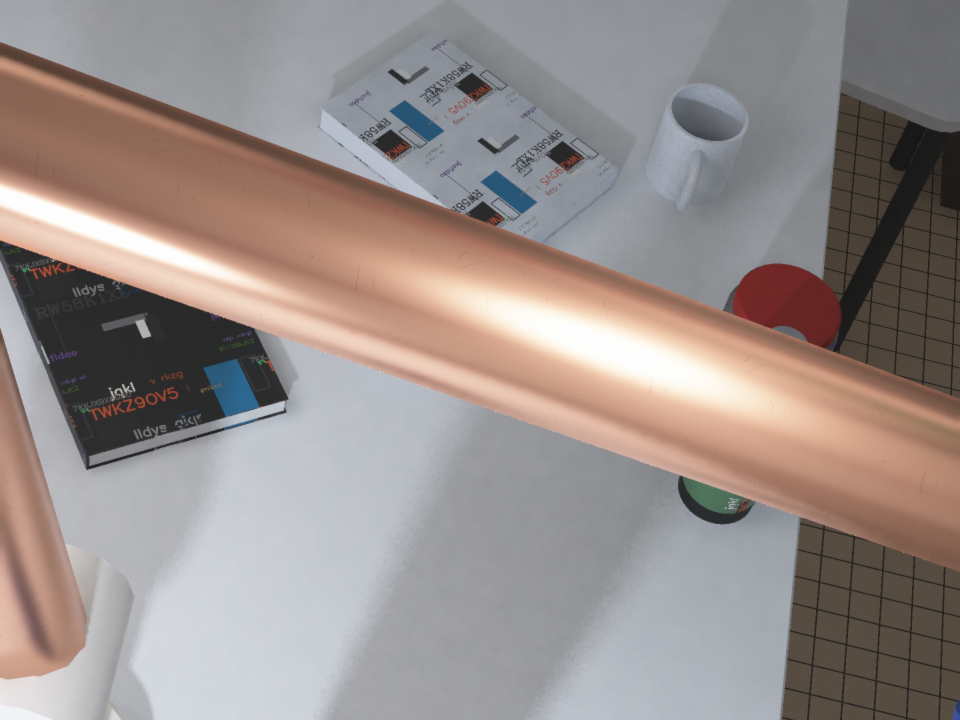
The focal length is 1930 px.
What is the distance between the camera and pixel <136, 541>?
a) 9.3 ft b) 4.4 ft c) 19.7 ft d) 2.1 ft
b) 4.4 ft
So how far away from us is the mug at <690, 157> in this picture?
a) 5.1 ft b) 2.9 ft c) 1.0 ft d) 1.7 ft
a) 5.1 ft
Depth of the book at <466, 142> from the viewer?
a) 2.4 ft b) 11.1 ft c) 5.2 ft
c) 5.2 ft
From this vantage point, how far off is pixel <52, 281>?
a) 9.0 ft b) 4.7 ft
b) 4.7 ft
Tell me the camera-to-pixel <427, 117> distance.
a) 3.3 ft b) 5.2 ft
b) 5.2 ft
